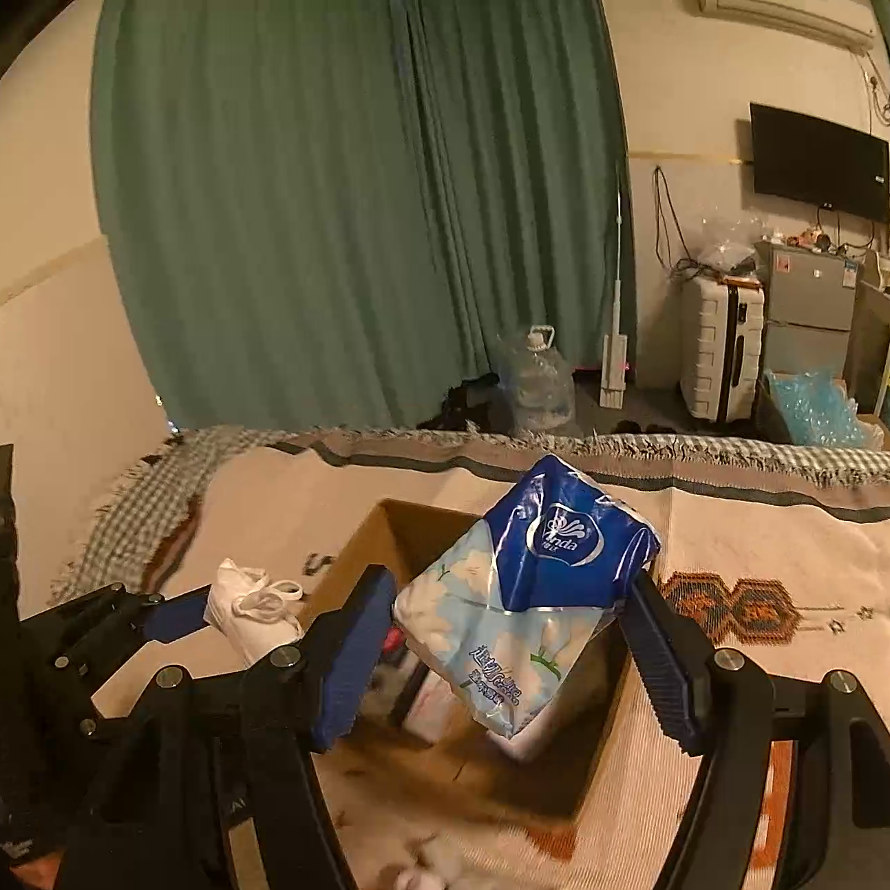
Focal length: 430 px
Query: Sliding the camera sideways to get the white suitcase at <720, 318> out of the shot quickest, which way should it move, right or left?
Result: Left.
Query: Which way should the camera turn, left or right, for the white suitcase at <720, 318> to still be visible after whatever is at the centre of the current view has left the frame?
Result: Right.
